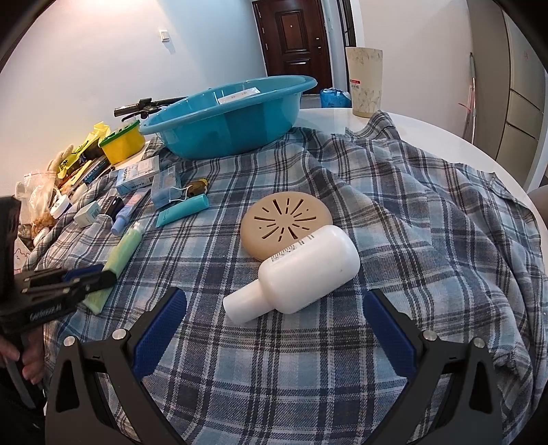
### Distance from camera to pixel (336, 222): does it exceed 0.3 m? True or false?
False

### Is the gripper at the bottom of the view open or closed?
The gripper is open, with its two black fingers spread apart.

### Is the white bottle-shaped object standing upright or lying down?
Lying on its side

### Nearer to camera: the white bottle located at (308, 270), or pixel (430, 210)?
The white bottle located at (308, 270)

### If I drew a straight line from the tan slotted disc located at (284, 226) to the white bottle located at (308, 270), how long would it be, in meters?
~0.064 m

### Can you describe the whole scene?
A table covered with a rumpled dark plaid cloth holds a white bottle-shaped object, a tan disc with slots and a large teal tub. Various small items are scattered along the left side, and a brown door is in the background. Black gripper fingers reach in from the bottom of the view.

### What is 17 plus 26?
43

